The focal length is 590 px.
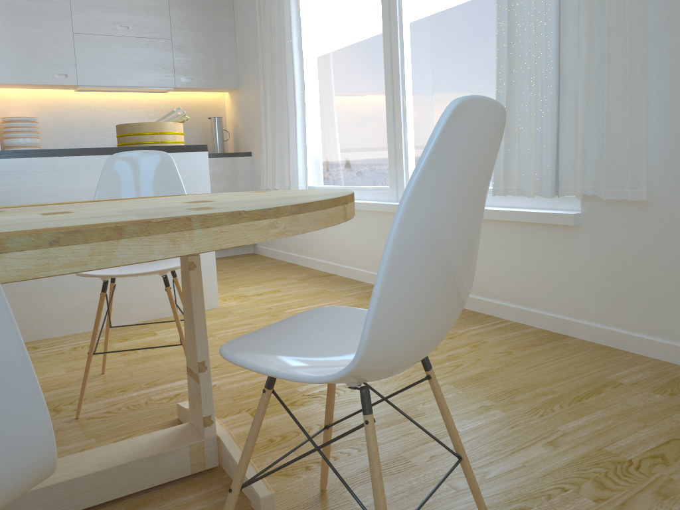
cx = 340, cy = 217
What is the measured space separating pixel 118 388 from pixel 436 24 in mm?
2437

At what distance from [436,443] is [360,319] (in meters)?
0.61

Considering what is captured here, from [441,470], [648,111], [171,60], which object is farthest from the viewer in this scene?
[171,60]

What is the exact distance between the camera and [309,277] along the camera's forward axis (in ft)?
13.8

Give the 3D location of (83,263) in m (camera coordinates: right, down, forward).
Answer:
(-0.40, 0.07, 0.91)

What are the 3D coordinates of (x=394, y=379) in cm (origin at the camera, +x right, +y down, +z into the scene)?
(20, 60, 217)

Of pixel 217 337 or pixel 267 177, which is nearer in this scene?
pixel 217 337

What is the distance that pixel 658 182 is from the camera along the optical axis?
7.17ft

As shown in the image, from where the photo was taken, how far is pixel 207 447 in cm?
156

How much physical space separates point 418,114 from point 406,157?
0.89 ft

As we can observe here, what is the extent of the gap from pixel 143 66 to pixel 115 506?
4.31m

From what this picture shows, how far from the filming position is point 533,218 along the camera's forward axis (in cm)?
264

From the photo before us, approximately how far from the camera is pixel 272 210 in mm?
1177

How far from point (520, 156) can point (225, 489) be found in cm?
180

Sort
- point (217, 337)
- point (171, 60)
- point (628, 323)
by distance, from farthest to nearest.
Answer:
point (171, 60) → point (217, 337) → point (628, 323)

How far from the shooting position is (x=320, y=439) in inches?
68.0

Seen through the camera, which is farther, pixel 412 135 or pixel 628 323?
pixel 412 135

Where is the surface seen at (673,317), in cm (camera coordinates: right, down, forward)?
(124, 37, 218)

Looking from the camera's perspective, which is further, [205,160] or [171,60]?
[171,60]

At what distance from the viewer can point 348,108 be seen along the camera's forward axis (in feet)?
13.5

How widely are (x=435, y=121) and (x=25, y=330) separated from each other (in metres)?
2.42

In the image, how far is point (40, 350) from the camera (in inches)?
109

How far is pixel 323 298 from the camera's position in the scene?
3541mm
